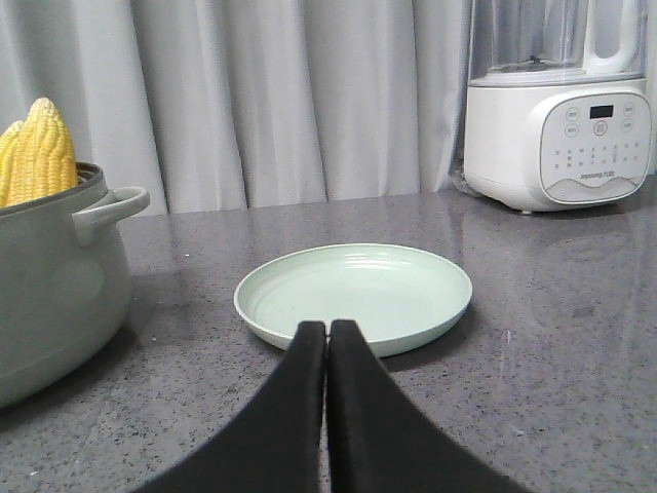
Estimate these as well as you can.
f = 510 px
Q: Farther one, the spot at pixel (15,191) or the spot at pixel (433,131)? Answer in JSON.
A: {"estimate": "spot at pixel (433,131)"}
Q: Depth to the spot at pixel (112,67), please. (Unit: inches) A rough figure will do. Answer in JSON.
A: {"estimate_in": 29}
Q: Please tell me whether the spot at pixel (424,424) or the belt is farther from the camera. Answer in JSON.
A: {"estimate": null}
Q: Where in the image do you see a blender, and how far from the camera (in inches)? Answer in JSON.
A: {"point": [559, 113], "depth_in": 24}
